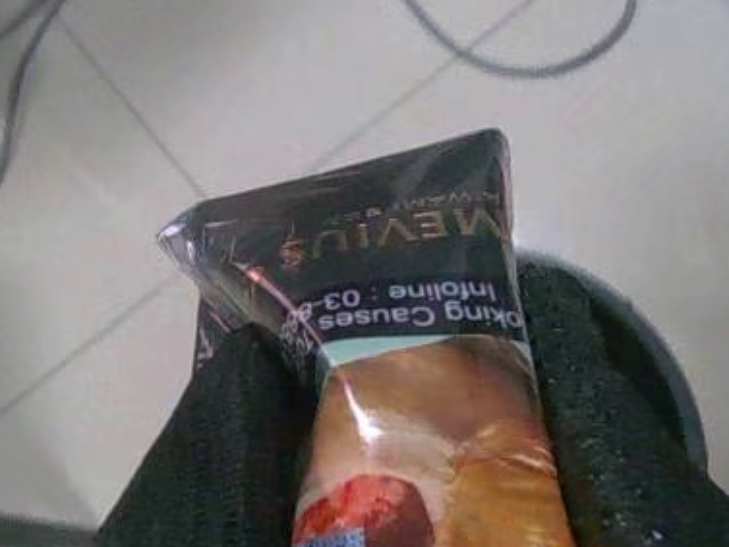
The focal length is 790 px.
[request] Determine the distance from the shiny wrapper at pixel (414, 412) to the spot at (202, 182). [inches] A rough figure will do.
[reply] 32 in
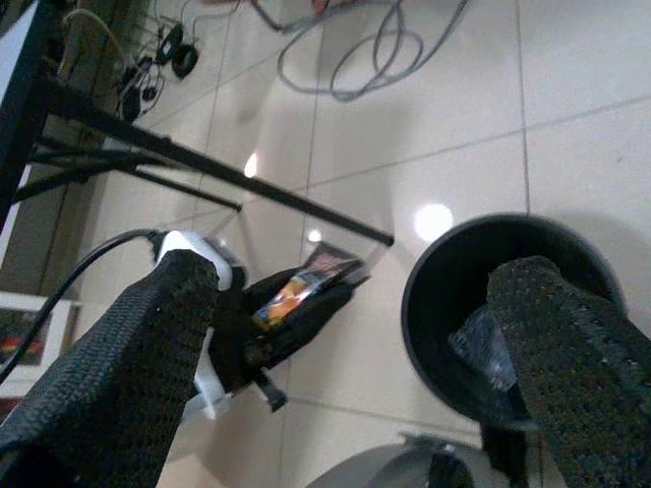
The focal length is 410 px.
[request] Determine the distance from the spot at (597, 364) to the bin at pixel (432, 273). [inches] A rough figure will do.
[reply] 20 in
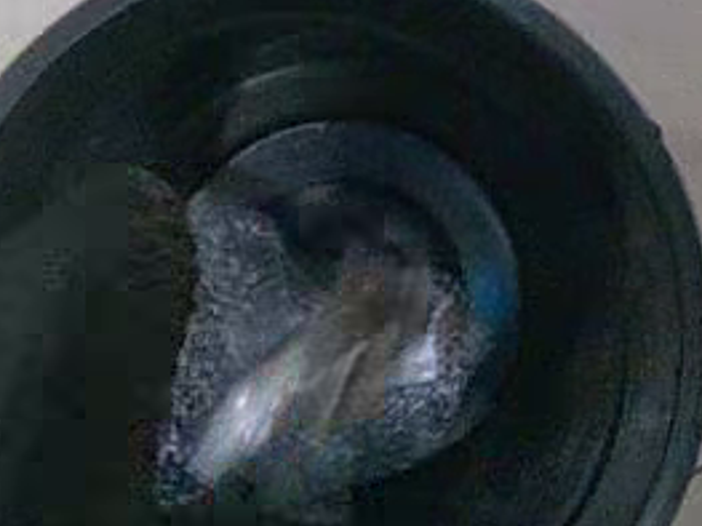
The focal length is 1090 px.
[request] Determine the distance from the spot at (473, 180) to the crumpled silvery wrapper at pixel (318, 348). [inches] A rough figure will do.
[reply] 4 in
